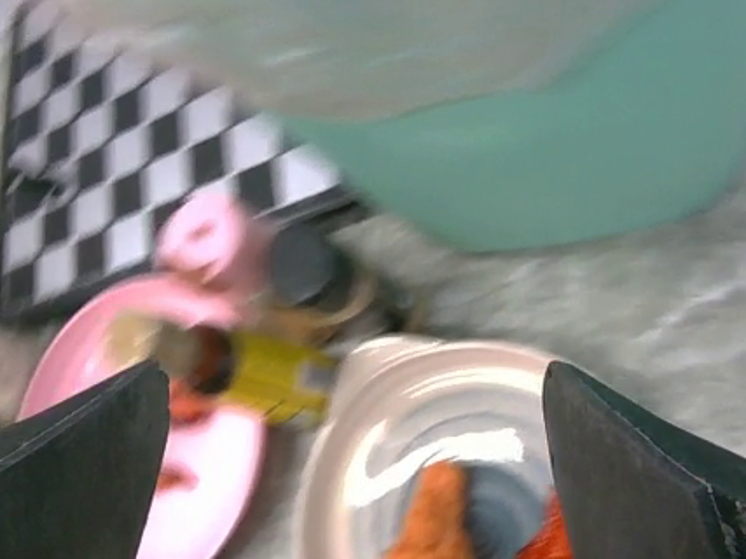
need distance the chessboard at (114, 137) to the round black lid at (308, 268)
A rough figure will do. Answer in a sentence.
The 3D distance between the chessboard at (114, 137) and the round black lid at (308, 268) comes to 29 cm.

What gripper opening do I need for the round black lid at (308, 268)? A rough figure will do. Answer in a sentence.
The real width of the round black lid at (308, 268) is roughly 4 cm.

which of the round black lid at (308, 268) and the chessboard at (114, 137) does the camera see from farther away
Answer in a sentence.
Comparing how far the round black lid at (308, 268) and the chessboard at (114, 137) are from the camera, the farther is the chessboard.

